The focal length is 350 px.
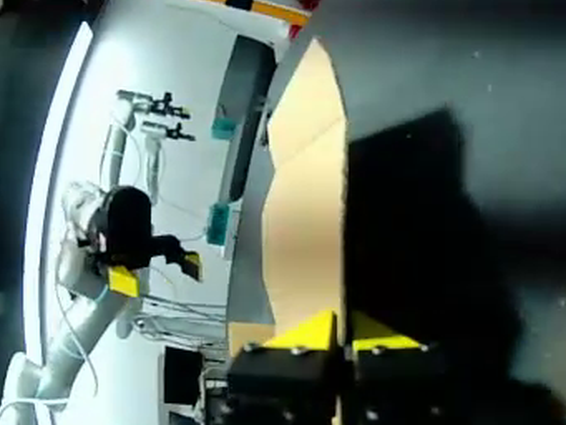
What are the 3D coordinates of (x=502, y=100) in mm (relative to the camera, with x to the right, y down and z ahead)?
(79, -40, 104)

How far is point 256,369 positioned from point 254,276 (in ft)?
1.442

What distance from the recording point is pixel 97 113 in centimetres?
293.5

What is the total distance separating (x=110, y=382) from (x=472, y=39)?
3883 mm

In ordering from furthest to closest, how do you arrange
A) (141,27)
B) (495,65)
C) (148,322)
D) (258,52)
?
(141,27) → (148,322) → (258,52) → (495,65)

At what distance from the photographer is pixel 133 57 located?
297.5 centimetres

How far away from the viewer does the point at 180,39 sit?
3045 mm

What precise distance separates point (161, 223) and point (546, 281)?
10.482 ft

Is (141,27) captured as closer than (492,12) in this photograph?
No

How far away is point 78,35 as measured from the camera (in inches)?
98.93

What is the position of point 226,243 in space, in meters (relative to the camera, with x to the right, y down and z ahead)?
(-0.480, 0.263, 2.924)

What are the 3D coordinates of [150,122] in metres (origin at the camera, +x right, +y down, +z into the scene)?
(-0.895, -0.571, 2.134)

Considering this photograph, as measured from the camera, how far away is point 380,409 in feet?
0.217

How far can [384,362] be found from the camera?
0.256ft

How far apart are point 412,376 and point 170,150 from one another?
3.224m

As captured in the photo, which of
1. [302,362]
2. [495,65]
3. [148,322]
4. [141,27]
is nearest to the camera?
[302,362]

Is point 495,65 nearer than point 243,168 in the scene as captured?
Yes

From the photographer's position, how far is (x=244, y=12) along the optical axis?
313.8 centimetres

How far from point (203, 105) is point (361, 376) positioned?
10.796 feet

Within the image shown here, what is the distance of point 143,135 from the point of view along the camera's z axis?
2230 mm

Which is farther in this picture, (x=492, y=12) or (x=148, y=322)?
(x=148, y=322)

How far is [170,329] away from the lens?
5.920 ft

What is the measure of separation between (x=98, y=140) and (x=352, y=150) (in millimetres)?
3320
